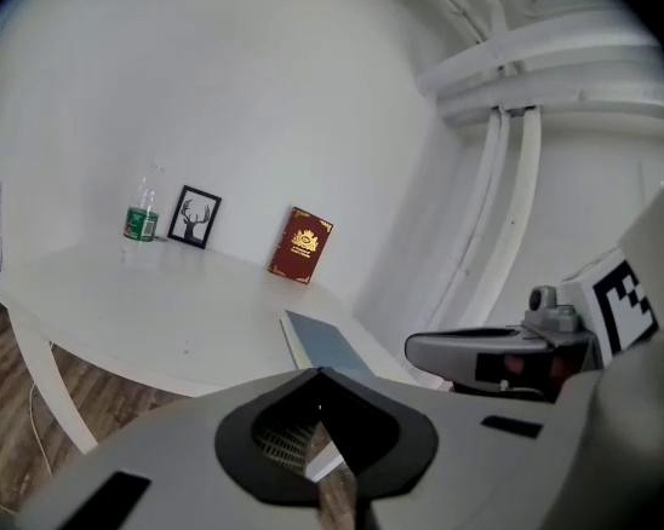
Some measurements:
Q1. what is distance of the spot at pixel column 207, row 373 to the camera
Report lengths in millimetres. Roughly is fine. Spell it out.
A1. one hundred sixty-one millimetres

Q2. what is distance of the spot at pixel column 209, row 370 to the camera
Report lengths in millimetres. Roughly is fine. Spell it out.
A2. one hundred sixty-five millimetres

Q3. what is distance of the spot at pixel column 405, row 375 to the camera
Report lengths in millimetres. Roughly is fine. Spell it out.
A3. three hundred fifty-seven millimetres

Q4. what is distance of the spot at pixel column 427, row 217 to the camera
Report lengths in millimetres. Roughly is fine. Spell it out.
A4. nine hundred ninety-five millimetres

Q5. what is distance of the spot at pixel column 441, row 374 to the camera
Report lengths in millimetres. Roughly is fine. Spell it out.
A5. one hundred thirteen millimetres

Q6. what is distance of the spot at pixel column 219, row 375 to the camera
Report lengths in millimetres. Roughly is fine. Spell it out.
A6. one hundred sixty-seven millimetres

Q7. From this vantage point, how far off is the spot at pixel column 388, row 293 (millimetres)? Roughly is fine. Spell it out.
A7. one thousand eleven millimetres

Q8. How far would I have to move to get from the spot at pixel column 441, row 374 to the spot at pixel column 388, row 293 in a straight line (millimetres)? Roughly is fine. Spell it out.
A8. nine hundred thirty-two millimetres

